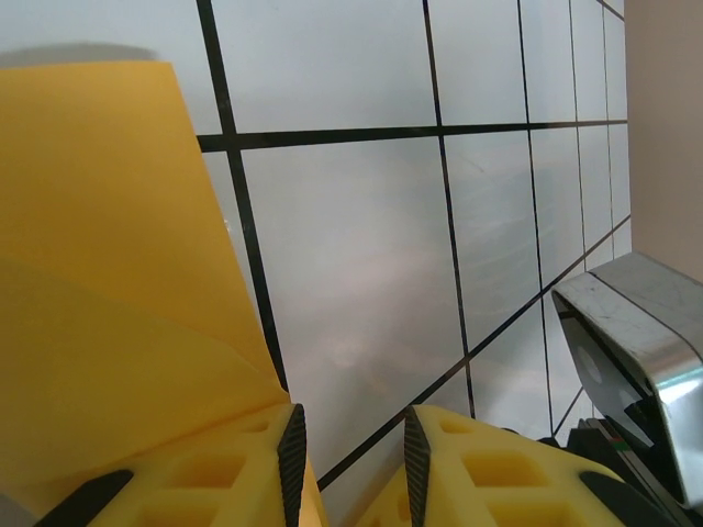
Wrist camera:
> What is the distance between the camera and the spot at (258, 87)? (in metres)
0.111 m
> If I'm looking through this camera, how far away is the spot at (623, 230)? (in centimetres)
44.7 cm
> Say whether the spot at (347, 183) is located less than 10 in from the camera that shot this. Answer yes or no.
yes
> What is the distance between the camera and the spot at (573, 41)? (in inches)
12.4 in
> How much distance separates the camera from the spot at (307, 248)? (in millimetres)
124 mm
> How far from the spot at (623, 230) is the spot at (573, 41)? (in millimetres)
220 mm
